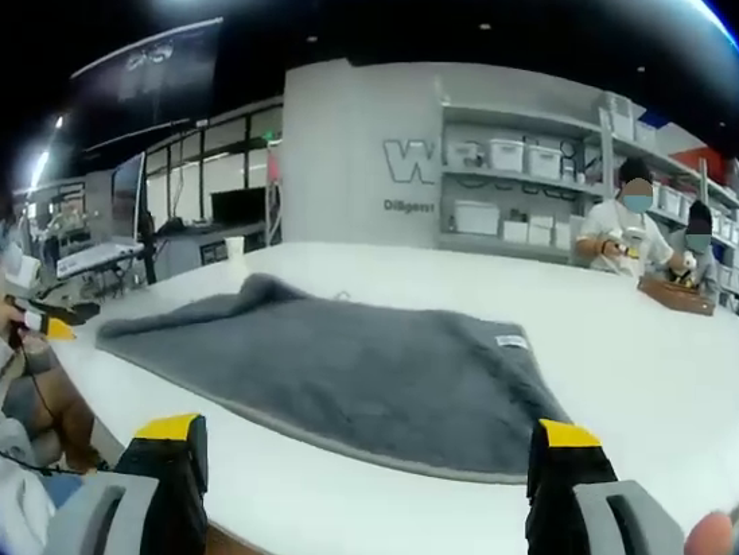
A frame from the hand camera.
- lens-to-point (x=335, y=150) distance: 282 cm.
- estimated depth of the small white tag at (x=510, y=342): 38 cm.
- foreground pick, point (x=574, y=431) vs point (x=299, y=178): Point (x=574, y=431).
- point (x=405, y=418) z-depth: 24 cm.
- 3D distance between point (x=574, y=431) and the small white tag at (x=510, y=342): 34 cm.
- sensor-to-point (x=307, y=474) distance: 18 cm.
